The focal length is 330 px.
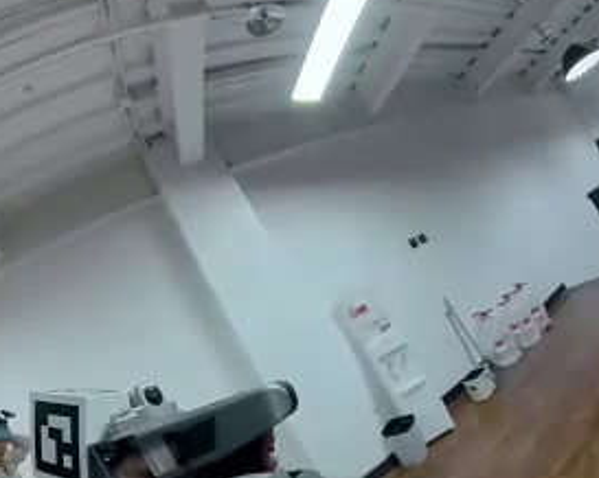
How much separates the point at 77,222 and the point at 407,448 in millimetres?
2761

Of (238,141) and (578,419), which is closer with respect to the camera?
(578,419)

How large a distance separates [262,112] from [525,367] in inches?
119.34

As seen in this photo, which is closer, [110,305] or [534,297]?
[110,305]

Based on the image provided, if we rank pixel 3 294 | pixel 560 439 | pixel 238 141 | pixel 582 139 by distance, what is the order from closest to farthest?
1. pixel 560 439
2. pixel 3 294
3. pixel 238 141
4. pixel 582 139

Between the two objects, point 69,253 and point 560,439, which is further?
point 69,253

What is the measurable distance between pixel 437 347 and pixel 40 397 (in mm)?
2823

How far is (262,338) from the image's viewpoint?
2032mm

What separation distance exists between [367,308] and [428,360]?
0.809 metres

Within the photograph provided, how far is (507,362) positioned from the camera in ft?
7.926

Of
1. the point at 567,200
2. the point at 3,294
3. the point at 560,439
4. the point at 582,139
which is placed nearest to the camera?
the point at 560,439

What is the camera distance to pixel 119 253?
2.216 meters

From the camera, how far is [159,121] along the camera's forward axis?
7.583ft

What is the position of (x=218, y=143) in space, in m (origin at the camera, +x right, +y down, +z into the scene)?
(-0.647, -0.781, 2.672)

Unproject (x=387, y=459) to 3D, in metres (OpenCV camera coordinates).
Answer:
(0.608, 1.471, 1.875)

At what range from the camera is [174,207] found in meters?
2.259

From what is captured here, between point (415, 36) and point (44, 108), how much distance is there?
262.8cm

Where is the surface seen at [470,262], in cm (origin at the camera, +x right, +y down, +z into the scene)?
(163.2, 17.4, 296.8)

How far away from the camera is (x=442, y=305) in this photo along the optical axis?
2702 millimetres

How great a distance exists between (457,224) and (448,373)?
144.8 centimetres

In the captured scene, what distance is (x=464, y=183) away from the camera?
11.010 feet

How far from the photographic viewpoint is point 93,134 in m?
2.057

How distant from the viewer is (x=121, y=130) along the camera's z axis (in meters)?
2.183
